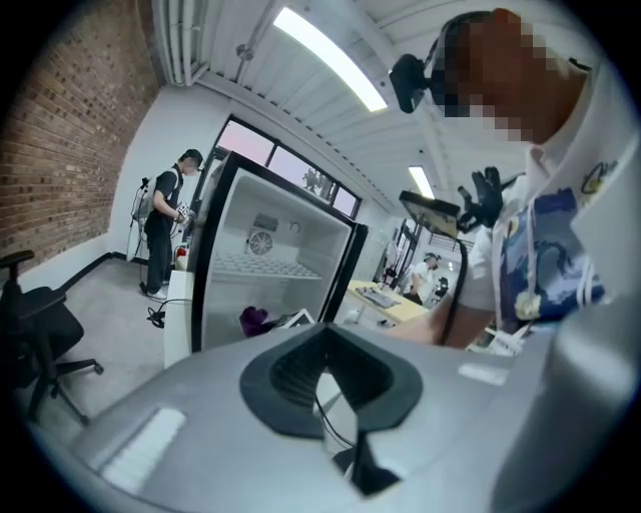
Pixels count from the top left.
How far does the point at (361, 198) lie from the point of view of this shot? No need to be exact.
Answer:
144 inches
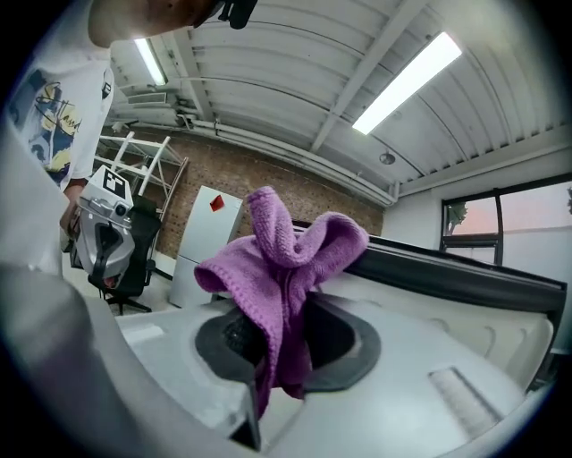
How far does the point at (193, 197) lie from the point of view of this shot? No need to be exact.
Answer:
69 inches
